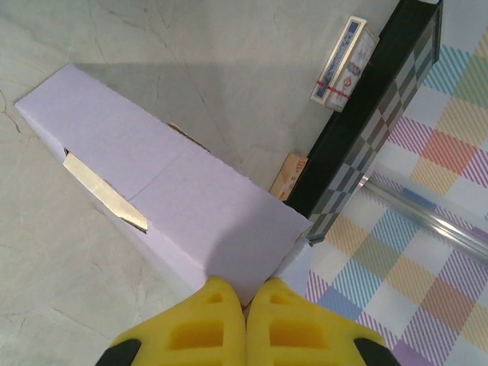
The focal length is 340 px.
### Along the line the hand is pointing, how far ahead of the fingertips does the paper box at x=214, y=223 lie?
0.7 inches.

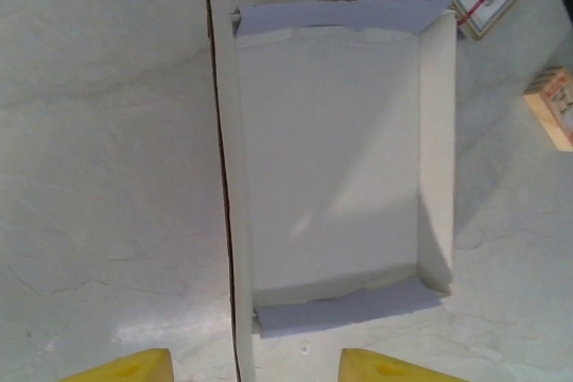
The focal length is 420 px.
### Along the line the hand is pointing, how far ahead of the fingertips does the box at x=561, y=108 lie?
9.4 inches.

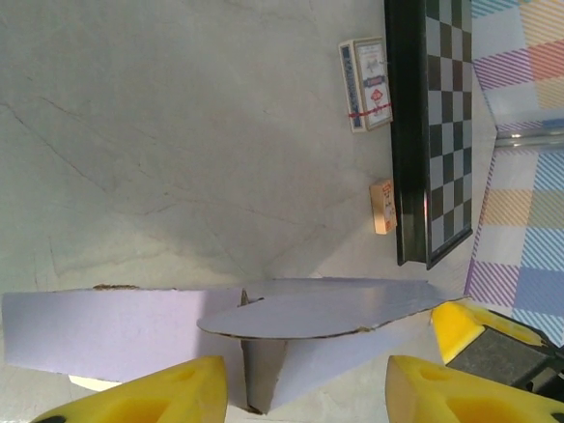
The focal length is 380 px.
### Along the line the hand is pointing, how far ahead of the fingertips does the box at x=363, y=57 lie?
13.5 inches.

